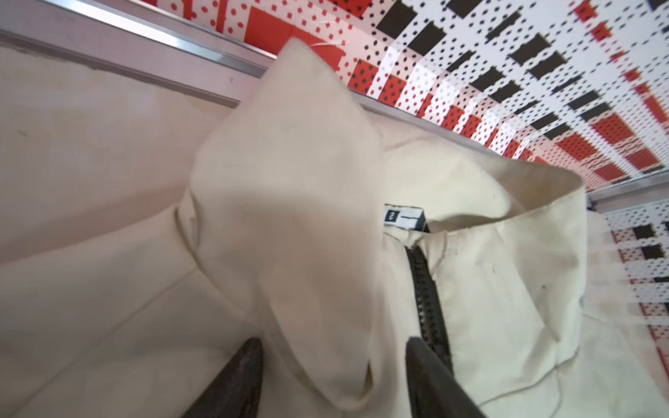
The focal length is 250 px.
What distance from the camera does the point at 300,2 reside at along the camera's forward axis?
6.11 inches

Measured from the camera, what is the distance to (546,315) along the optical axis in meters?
0.14

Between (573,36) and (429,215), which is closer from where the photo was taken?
(429,215)

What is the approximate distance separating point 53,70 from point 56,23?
3.1 cm

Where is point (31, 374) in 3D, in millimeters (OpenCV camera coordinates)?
(-80, 41, 66)

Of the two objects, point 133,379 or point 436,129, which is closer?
point 133,379

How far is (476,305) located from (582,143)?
12.84 inches

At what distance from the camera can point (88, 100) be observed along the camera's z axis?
9.3 cm

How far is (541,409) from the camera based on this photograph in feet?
0.42

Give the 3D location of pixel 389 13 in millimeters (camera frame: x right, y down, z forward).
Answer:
(36, -121, 167)

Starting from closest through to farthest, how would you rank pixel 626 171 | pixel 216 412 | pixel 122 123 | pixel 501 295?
pixel 216 412, pixel 122 123, pixel 501 295, pixel 626 171

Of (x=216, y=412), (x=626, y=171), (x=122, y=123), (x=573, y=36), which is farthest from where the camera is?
(x=626, y=171)

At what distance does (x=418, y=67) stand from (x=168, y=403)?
24.2cm

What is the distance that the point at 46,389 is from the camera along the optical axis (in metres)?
0.07

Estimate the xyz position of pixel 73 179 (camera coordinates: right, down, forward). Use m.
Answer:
(-0.088, -0.010, 0.085)

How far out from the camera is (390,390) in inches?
3.50

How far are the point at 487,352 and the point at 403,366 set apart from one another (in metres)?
0.06

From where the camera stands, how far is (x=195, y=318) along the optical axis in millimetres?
84

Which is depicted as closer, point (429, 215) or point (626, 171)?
point (429, 215)

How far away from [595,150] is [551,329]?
0.32 m

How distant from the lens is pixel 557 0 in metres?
0.17

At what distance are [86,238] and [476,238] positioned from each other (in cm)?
16.7

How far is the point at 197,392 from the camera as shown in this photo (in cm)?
7.9
